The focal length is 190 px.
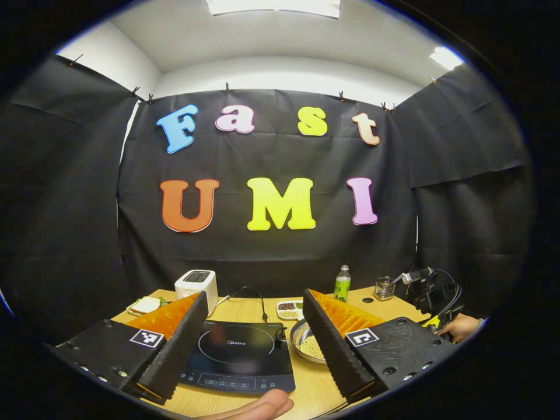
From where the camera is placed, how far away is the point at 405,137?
967 mm

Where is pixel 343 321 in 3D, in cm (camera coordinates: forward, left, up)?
(8.7, -4.0, -7.4)

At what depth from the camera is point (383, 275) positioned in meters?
0.874

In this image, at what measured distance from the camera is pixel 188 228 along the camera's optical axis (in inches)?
32.40

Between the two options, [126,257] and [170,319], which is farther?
[126,257]

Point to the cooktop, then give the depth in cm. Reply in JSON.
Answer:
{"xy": [237, 353], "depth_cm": 30.9}

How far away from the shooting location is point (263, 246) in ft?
2.872

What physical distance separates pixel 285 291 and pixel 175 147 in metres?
1.037

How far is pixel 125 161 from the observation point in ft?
2.477

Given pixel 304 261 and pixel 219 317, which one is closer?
pixel 219 317

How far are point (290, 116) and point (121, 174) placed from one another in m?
1.064

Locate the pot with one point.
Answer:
[298, 338]

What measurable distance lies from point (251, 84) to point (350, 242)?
4.364 feet

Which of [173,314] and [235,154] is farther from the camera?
[235,154]

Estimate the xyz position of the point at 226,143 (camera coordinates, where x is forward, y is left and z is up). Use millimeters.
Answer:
(908, 277, 408)

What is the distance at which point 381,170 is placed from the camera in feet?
3.151

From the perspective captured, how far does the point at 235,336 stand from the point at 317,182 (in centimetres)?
84.9

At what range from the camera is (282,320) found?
21.14 inches

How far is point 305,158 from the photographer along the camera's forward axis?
969 millimetres
